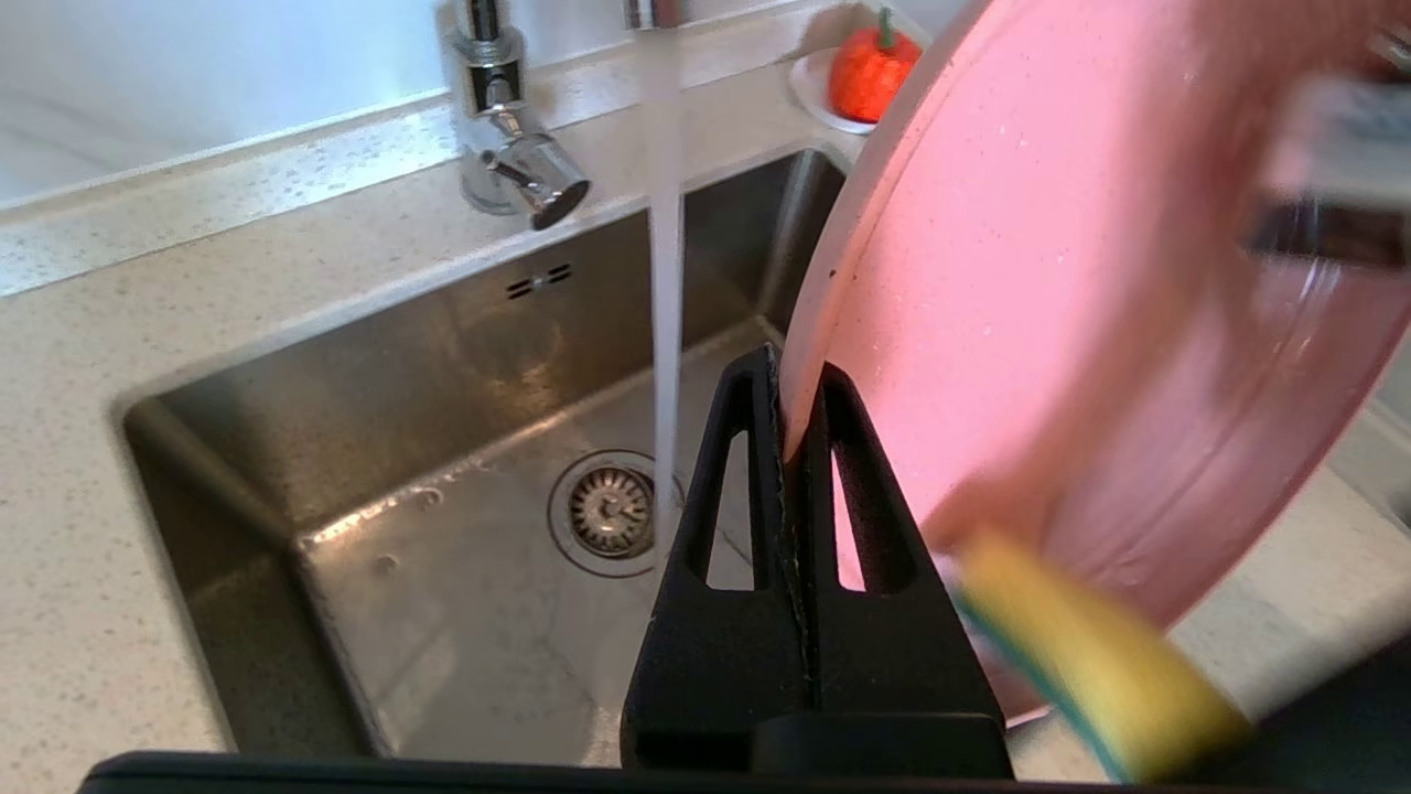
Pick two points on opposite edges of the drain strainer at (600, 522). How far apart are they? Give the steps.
True span: about 11.6 cm
Endpoints: (600, 574), (602, 451)
Span in pixels = sqrt((602 - 600)^2 + (574 - 451)^2) = 123 px
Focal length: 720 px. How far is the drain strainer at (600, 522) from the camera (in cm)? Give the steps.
Distance = focal length * true span / span in pixels = 720 * 11.6 / 123 = 67.9 cm
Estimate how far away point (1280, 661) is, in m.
0.386
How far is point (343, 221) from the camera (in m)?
0.472
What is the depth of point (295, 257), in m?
0.453
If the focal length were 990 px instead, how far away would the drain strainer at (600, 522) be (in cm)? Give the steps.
Distance = focal length * true span / span in pixels = 990 * 11.6 / 123 = 93.4 cm
